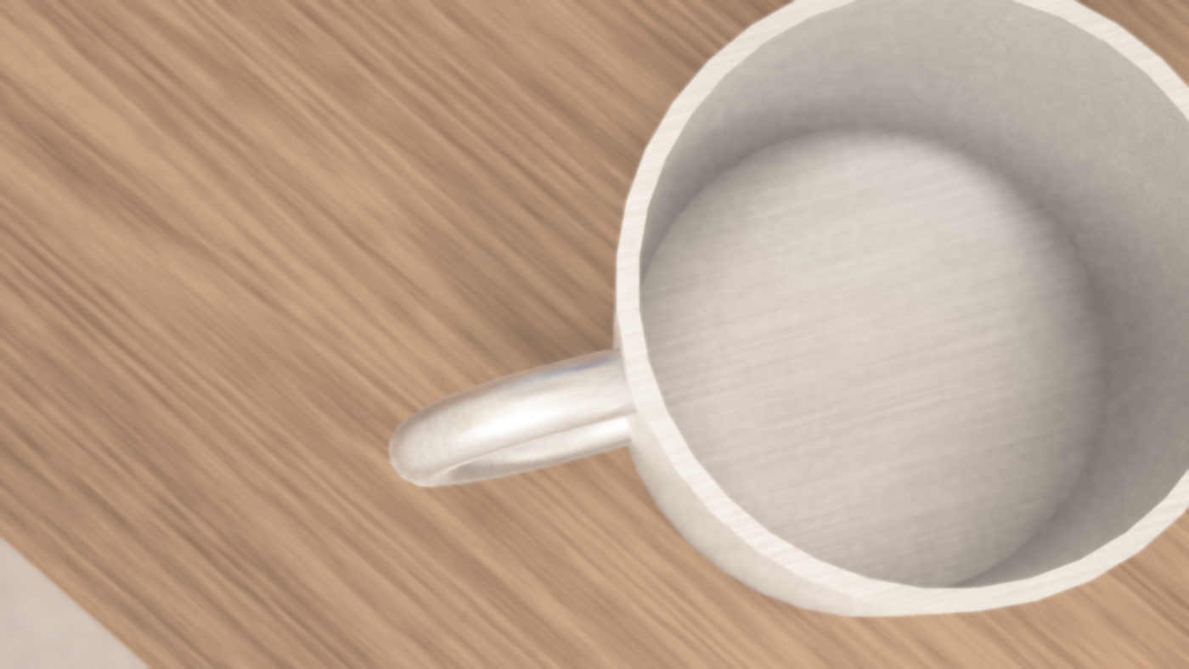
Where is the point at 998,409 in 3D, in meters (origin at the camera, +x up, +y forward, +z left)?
(-0.013, 0.351, -0.070)

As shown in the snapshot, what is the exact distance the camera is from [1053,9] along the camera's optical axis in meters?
0.282

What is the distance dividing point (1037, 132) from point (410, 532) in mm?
125

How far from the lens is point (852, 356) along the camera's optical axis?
352 mm

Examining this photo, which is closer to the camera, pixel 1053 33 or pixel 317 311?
pixel 1053 33

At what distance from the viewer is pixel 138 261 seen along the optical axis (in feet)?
1.178

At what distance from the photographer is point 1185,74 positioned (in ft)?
1.193

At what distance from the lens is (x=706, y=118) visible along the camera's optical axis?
0.971 ft

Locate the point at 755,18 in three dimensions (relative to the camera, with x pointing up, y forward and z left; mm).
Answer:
(57, 365, -29)

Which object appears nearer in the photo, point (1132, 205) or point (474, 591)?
point (1132, 205)

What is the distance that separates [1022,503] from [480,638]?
9.6cm

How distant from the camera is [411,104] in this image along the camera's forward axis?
0.363 m

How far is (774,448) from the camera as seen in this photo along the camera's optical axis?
0.350 m

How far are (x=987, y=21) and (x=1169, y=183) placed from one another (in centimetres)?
3.6

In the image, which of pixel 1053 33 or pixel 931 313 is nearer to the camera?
pixel 1053 33

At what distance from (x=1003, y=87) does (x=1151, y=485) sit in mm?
69

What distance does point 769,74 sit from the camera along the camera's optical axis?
0.303m
